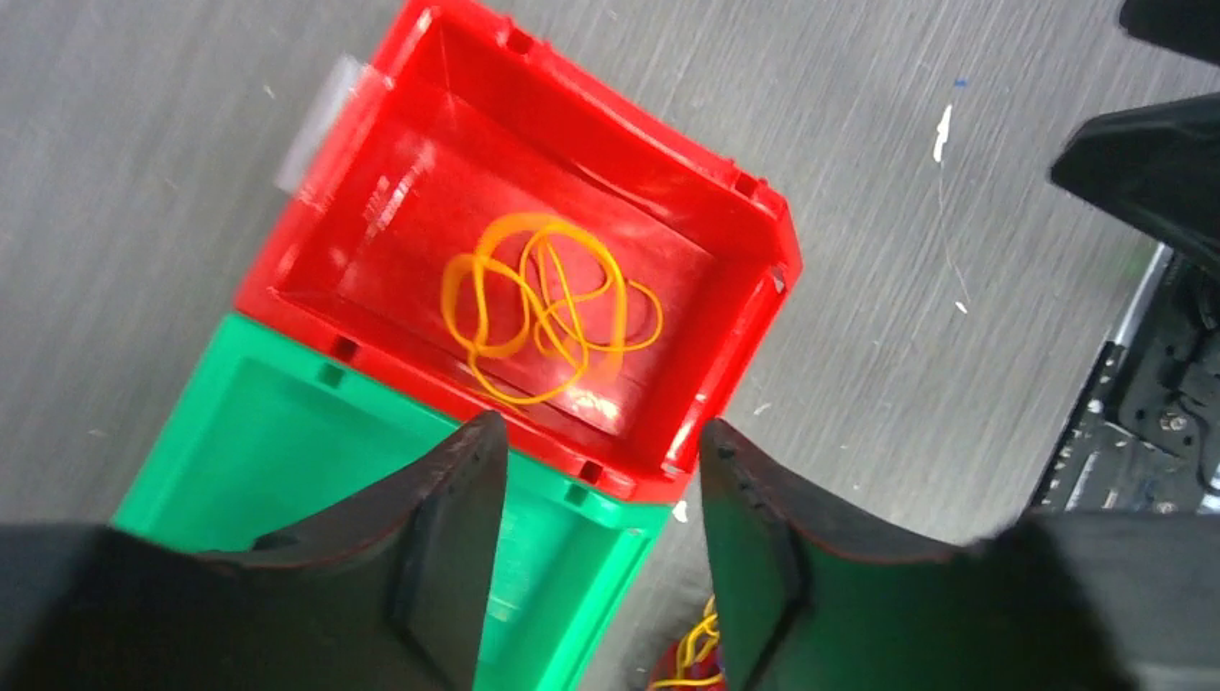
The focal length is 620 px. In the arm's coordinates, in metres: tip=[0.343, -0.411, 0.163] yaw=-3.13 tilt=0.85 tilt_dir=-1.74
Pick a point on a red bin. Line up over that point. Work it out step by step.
Red bin: at (481, 133)
Going straight down, the gripper lands at: (543, 376)
Gap right in the image ≈ -0.027 m
Gap up in the image ≈ 0.105 m
Image right, in the arm's axes = (cos(yaw), sin(yaw)) = (cos(-3.13), sin(-3.13)) = (-1.000, -0.012)
Image up, in the arm's axes = (-sin(yaw), cos(yaw)) = (0.012, -1.000)
Move = gap right · image right + gap up · image up = -0.027 · (-1.000, -0.012) + 0.105 · (0.012, -1.000) = (0.028, -0.105) m
Target = tip + move = (0.343, -0.411) + (0.028, -0.105) = (0.371, -0.516) m
Length of the move = √(0.028² + (-0.105)²) = 0.109 m
Lined up before the move (within 0.02 m)? 0.109 ≥ 0.02, so no
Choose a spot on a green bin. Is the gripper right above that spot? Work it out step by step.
Green bin: at (285, 432)
Going straight down, the gripper lands at: (543, 376)
Gap right in the image ≈ -0.109 m
Gap up in the image ≈ -0.023 m
Image right, in the arm's axes = (cos(yaw), sin(yaw)) = (cos(-3.13), sin(-3.13)) = (-1.000, -0.012)
Image up, in the arm's axes = (-sin(yaw), cos(yaw)) = (0.012, -1.000)
Move = gap right · image right + gap up · image up = -0.109 · (-1.000, -0.012) + (-0.023) · (0.012, -1.000) = (0.109, 0.024) m
Target = tip + move = (0.343, -0.411) + (0.109, 0.024) = (0.452, -0.387) m
Length of the move = √(0.109² + 0.024²) = 0.112 m
Lined up (within 0.02 m)? 0.112 ≥ 0.02, so no
